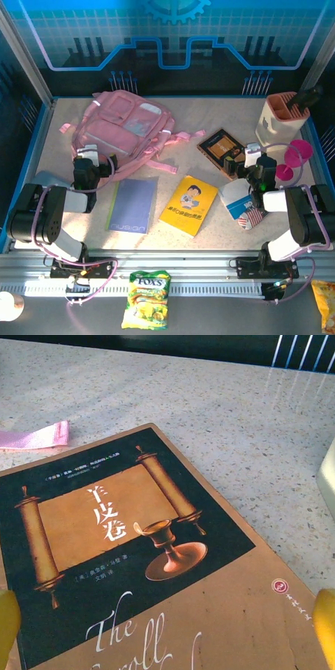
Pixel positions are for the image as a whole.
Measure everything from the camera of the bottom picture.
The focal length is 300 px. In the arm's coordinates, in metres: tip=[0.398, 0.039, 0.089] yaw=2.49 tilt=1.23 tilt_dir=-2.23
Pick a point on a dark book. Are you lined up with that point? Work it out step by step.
Dark book: pixel (123, 562)
Going straight down, the gripper lands at: (160, 661)
Error right in the picture ≈ -0.021 m
Error up in the picture ≈ 0.053 m
Picture right, in the arm's axes = (cos(yaw), sin(yaw)) = (cos(2.49), sin(2.49)) = (-0.795, 0.606)
Picture up, in the arm's axes = (-sin(yaw), cos(yaw)) = (-0.606, -0.795)
Move = error right × picture right + error up × picture up = -0.021 × (-0.795, 0.606) + 0.053 × (-0.606, -0.795) = (-0.015, -0.055) m
Target = tip + move = (0.398, 0.039) + (-0.015, -0.055) = (0.383, -0.016) m
Length of the move = √((-0.015)² + (-0.055)²) = 0.057 m
Lined up (within 0.02 m)? 0.057 ≥ 0.02, so no
